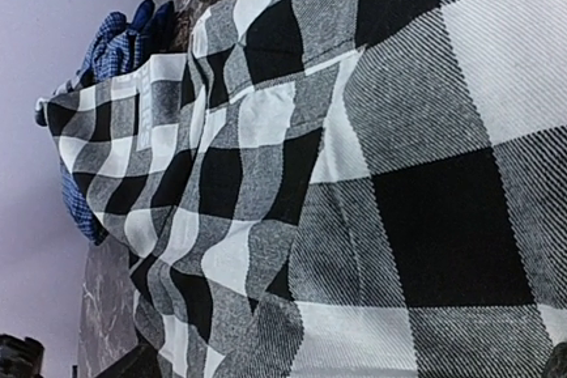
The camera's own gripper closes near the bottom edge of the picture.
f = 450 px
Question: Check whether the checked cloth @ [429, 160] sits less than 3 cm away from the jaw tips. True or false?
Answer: False.

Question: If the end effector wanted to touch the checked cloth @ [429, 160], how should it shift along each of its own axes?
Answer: Right: 2.0 cm, then up: 3.4 cm, then forward: 4.3 cm.

